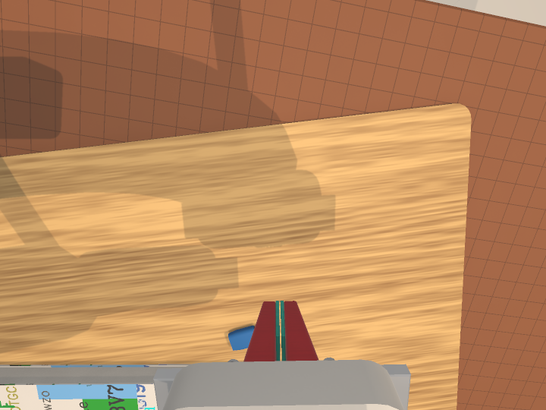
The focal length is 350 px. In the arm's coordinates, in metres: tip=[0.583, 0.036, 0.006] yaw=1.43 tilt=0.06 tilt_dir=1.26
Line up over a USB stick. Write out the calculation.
USB stick: pixel (240, 338)
Going straight down, the gripper lands at: (273, 258)
Gap right in the picture: about -0.025 m
Gap up in the picture: about -0.059 m
Picture right, in the arm's axes = (cos(yaw), sin(yaw)) = (cos(1.43), sin(1.43)) = (0.140, 0.990)
Picture up, in the arm's axes = (-sin(yaw), cos(yaw)) = (-0.990, 0.140)
Move = gap right * picture right + gap up * picture up = -0.025 * (0.140, 0.990) + (-0.059) * (-0.990, 0.140) = (0.055, -0.033) m
Goal = tip + move = (0.583, 0.036) + (0.055, -0.033) = (0.638, 0.003) m
Distance to move = sqrt(0.055^2 + (-0.033)^2) = 0.064 m
Already lined up (within 0.02 m)? 0.064 >= 0.02, so no
